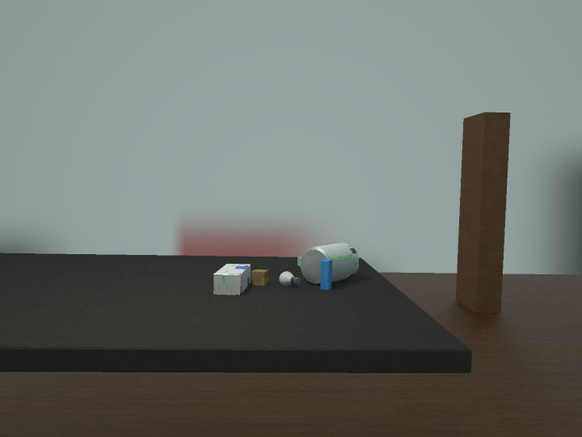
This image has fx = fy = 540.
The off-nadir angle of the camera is 86 deg.
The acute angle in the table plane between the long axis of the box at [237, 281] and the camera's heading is 4 deg.
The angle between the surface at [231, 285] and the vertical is 0 deg.
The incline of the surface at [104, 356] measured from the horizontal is 90 deg.
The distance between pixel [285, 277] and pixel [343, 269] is 12.0 centimeters.
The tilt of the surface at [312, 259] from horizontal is 90 deg.
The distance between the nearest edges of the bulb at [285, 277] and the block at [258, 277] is 2.7 centimeters.
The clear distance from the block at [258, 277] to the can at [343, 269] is 6.3 centimeters.
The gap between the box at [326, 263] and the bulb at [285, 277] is 3.8 centimeters.
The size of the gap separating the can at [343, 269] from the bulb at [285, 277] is 2.7 centimeters.
